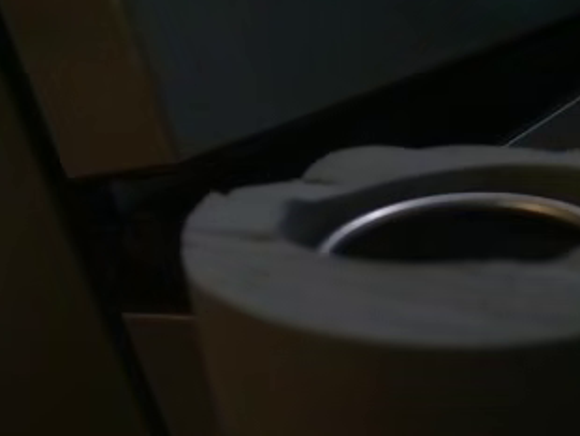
Input: Which one is less deep in the scene, the spot at 182,0 or the spot at 234,257?
A: the spot at 182,0 B: the spot at 234,257
Output: B
Input: Which one is less deep in the scene, the spot at 109,251 or the spot at 579,165?
A: the spot at 579,165 B: the spot at 109,251
Output: A
Input: Which one is less deep in the scene, the spot at 12,100 or the spot at 227,279?
A: the spot at 227,279 B: the spot at 12,100
Output: A
Input: What's the camera depth reading for the spot at 556,249?
A: 7.5 centimeters B: 13.4 centimeters
Output: A
Input: Kindly provide the distance between the spot at 556,249 and the spot at 234,257.
A: 3.3 centimeters B: 4.8 centimeters C: 7.1 centimeters D: 2.2 centimeters
Output: A
